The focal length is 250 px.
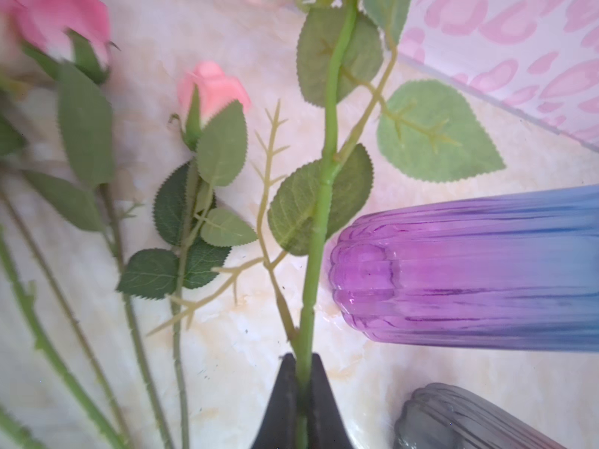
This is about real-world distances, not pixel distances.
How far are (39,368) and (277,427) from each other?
0.180 m

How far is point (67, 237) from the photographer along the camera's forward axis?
0.557 feet

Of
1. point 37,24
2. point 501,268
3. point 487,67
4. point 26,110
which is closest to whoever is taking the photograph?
point 501,268

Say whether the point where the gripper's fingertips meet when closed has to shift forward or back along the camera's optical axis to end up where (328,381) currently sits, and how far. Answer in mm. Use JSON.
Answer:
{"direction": "back", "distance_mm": 18}

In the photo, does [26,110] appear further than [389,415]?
No

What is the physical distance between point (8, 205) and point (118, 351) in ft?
0.368

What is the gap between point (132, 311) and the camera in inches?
6.87

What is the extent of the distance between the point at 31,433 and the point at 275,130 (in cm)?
25.5

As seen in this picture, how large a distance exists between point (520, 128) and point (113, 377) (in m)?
0.597

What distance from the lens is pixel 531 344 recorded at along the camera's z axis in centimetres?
12.3

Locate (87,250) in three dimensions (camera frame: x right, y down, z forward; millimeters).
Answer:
(-145, 17, 173)

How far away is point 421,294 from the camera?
151 mm

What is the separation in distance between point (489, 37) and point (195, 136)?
1.327 ft

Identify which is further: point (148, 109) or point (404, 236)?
point (148, 109)

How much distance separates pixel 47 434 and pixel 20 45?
22.1 centimetres

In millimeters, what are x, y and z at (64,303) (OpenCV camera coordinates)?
(-151, 48, 163)

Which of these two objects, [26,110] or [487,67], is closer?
[26,110]

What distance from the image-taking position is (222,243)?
19.4 centimetres

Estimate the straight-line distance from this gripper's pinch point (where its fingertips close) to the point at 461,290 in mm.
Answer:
96

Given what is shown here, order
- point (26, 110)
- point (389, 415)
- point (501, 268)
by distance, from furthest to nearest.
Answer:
point (389, 415) → point (26, 110) → point (501, 268)

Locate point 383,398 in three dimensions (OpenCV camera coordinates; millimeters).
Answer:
(78, 151, 232)

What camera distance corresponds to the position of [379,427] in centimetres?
22.6

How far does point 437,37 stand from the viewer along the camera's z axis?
13.32 inches

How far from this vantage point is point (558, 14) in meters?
0.305

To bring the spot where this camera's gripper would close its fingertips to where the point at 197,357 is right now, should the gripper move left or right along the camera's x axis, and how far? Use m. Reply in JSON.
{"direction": "left", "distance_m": 0.075}

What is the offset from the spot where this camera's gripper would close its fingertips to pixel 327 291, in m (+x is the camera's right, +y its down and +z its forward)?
(0.025, 0.008, 0.137)

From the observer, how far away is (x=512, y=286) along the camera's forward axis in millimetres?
118
